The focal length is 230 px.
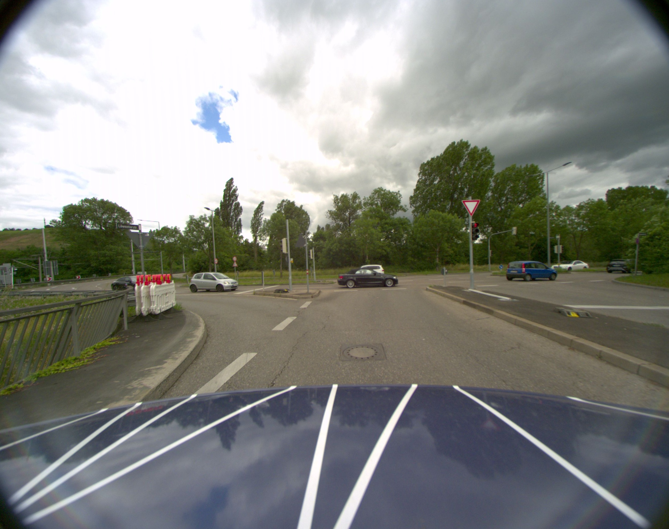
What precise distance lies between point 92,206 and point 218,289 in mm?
84435

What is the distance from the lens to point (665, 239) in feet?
45.5

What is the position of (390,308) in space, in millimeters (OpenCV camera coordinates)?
(1961, 1447, 8356)

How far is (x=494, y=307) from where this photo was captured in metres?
7.12

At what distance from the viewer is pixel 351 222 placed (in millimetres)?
48068

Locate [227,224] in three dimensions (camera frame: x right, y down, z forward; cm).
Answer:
(-3227, -1276, 6977)

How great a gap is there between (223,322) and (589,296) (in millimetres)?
14501

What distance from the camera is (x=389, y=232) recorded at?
1727 inches

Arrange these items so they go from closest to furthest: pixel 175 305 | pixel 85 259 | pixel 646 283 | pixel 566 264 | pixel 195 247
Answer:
pixel 175 305 < pixel 646 283 < pixel 566 264 < pixel 195 247 < pixel 85 259

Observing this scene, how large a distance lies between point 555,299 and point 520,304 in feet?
10.8

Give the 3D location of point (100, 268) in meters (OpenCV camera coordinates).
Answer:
(-72.92, 0.41, 72.68)

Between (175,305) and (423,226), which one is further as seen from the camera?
(423,226)

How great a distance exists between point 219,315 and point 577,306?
12.5 m

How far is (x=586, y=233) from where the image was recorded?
44.4m

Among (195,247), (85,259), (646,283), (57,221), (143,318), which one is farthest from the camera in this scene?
(85,259)

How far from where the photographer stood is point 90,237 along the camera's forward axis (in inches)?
2771

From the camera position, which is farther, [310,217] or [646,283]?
[310,217]

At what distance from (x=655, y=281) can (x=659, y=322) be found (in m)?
11.2

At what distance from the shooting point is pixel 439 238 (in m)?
39.6

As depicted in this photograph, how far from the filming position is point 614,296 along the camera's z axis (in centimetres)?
976

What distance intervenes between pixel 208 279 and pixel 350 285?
1176 centimetres

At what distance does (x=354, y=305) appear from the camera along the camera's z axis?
9113 millimetres

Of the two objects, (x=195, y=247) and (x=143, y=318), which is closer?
(x=143, y=318)
